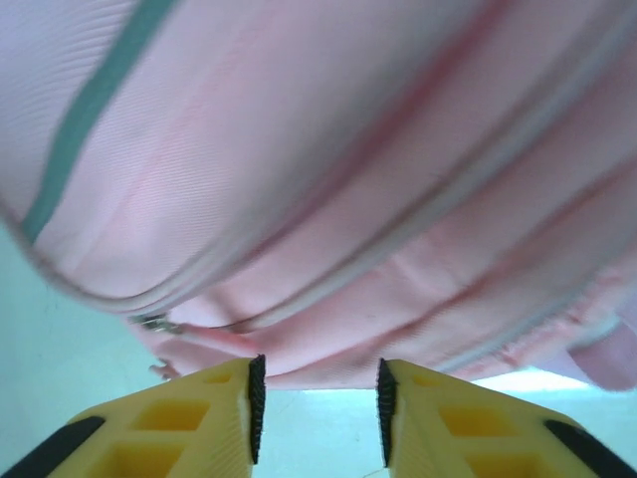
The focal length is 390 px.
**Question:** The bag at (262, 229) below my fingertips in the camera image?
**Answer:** no

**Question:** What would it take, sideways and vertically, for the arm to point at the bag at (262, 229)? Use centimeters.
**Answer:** 1.8 centimetres left, 2.1 centimetres up

